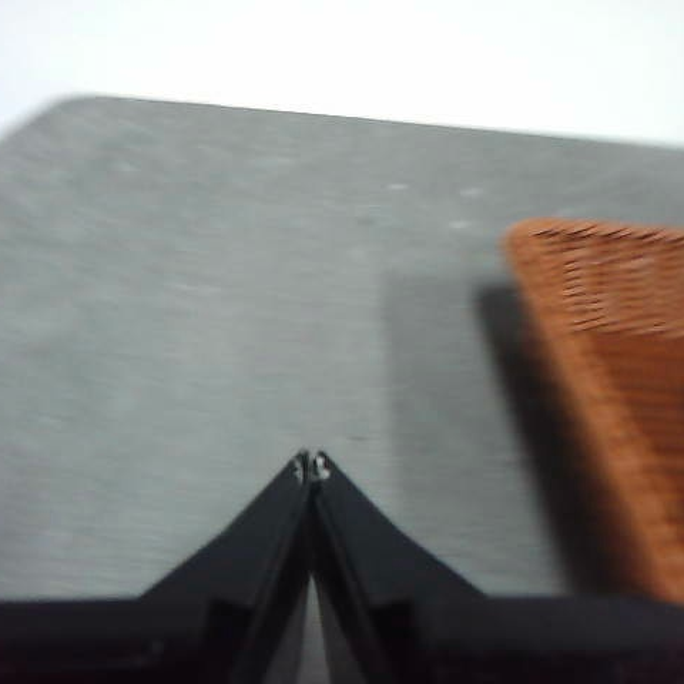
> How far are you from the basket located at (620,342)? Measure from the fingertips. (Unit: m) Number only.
0.303
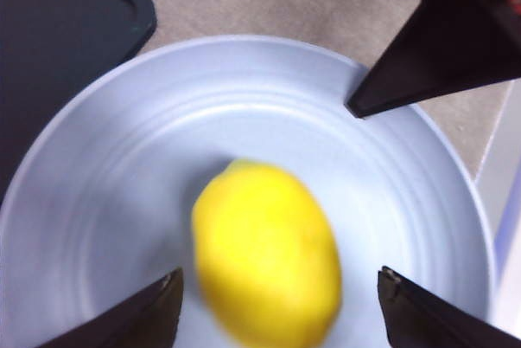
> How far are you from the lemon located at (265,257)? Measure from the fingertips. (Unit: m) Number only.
0.026
